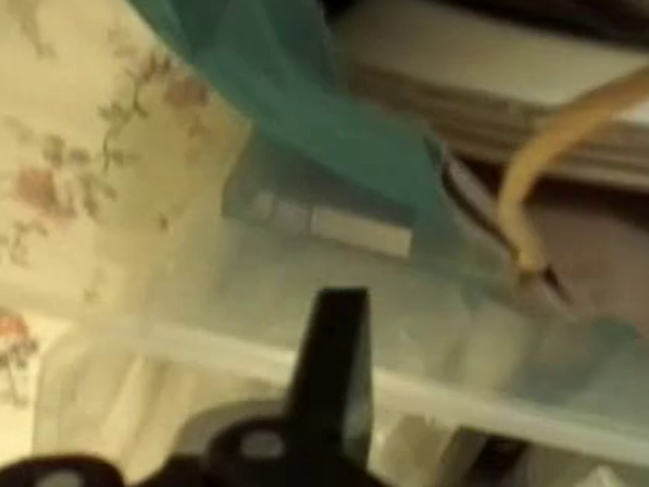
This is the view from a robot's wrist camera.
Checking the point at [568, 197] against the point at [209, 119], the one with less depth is the point at [568, 197].
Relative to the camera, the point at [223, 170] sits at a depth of 651 millimetres.
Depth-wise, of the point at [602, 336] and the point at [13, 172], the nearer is the point at [602, 336].
